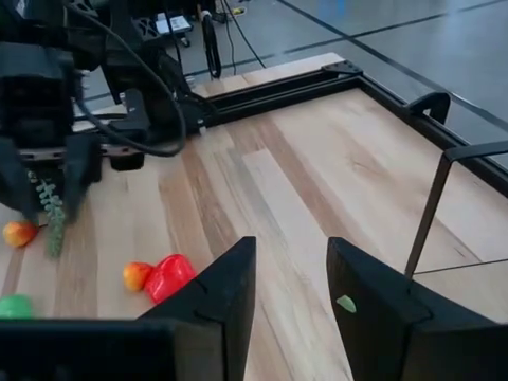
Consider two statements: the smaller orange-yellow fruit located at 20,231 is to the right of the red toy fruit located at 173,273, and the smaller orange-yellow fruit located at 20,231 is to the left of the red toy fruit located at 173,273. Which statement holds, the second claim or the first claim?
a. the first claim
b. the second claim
b.
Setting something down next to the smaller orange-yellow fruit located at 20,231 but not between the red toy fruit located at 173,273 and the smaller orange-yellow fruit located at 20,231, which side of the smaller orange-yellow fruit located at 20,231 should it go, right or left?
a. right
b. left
b.
